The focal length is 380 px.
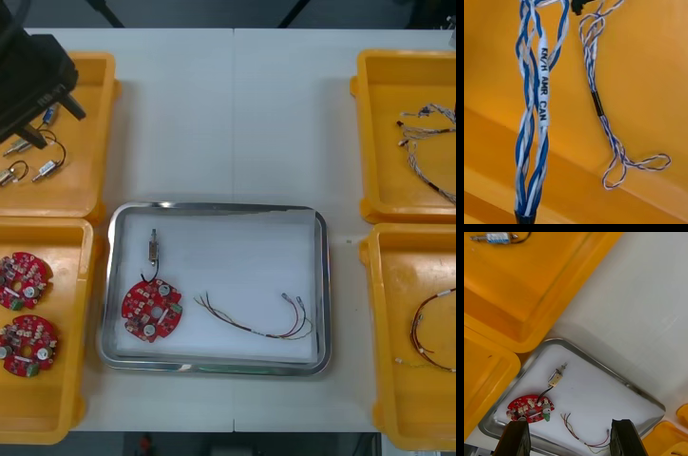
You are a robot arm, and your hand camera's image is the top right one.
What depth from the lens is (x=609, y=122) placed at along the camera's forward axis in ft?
0.94

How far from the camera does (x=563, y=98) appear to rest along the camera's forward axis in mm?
277

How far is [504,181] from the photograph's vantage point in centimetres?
23.2

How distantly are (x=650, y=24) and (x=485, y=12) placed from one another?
113mm

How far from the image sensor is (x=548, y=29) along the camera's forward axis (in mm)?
256

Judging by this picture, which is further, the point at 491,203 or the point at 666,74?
the point at 666,74

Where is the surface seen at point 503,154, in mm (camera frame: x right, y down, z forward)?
(-49, 28, 254)

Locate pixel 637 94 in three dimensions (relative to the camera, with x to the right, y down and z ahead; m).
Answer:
(0.043, -0.014, 0.280)

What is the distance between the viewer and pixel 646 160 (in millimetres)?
301

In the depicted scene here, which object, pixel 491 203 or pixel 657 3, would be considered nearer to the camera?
pixel 491 203

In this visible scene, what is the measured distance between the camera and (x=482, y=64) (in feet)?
0.86

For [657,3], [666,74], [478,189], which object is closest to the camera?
[478,189]

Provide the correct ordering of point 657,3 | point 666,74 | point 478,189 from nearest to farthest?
1. point 478,189
2. point 657,3
3. point 666,74

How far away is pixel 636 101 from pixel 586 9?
78 mm

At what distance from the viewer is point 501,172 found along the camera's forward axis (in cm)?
23.8

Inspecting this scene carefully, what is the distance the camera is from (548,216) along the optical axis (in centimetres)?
24.0

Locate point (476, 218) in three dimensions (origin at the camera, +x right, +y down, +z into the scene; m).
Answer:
(-0.061, 0.066, 0.236)

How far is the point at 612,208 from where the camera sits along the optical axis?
28.4cm

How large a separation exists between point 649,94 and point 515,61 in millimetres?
99

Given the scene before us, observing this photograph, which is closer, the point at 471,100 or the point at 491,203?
the point at 491,203

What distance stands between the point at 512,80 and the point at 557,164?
0.07 meters

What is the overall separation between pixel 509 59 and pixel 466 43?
3.2 cm
